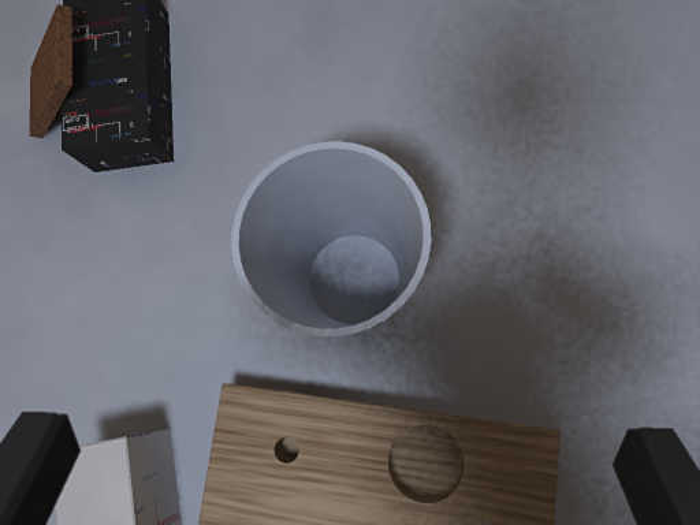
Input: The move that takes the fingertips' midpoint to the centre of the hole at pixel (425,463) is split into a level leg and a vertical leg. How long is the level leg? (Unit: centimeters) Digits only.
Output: 3.1
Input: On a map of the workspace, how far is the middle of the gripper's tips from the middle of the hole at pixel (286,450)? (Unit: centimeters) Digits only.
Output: 5.7
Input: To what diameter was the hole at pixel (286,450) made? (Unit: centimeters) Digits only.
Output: 1.3
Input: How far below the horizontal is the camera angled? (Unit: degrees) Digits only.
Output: 76
